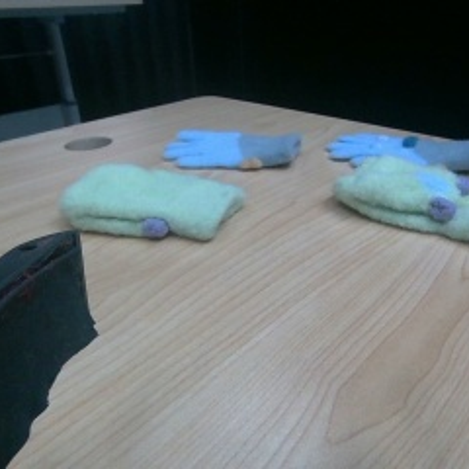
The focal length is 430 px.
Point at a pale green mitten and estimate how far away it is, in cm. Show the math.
Pixel: (127, 200)
Opposite edges: (64, 191), (228, 214)
Apparent span = √((228 - 64)² + (214 - 191)²) = 166 px
True span ≈ 11.0 cm
Distance from the camera = focal length · true span / apparent span = 430 · 11.0 / 166 = 28.5 cm
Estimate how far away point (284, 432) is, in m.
0.149
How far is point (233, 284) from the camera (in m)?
0.226
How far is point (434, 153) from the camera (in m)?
0.364
